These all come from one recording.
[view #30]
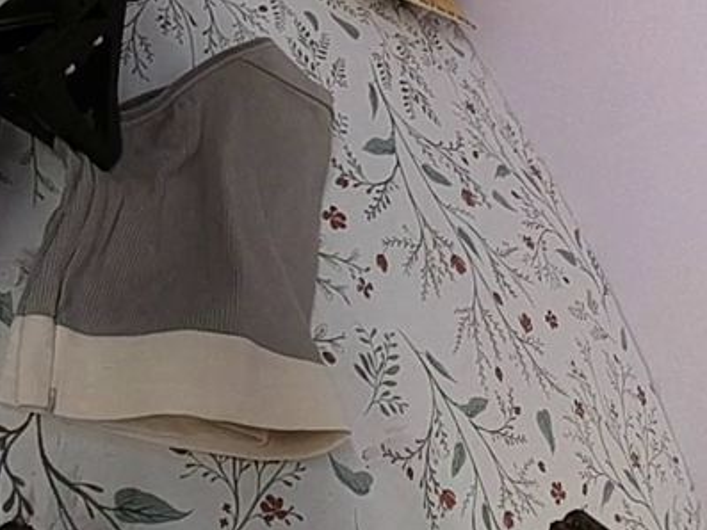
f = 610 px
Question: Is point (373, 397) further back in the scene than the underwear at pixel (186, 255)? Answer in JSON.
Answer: {"answer": true}

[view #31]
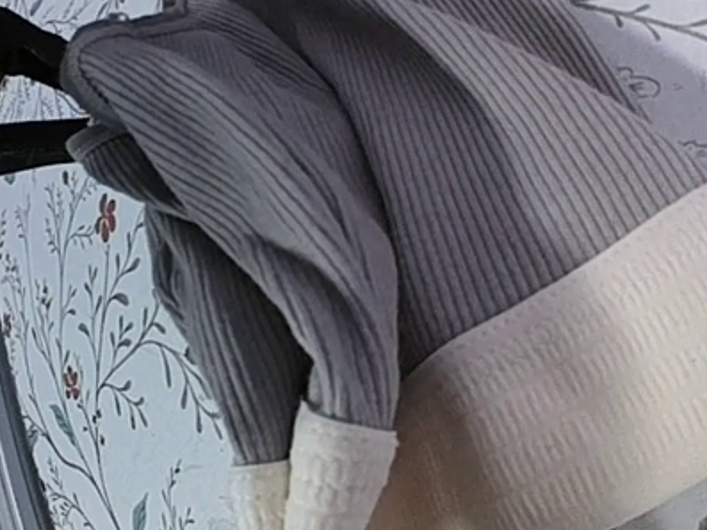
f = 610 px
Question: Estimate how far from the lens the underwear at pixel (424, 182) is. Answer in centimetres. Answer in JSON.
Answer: {"answer_cm": 11.0}

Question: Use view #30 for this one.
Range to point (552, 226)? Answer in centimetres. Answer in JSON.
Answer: {"answer_cm": 54.2}

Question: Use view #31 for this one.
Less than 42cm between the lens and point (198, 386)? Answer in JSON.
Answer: {"answer": true}

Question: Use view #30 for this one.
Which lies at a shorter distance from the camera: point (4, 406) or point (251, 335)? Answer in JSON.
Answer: {"answer": "point (4, 406)"}

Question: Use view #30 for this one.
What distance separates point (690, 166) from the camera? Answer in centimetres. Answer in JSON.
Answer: {"answer_cm": 49.7}

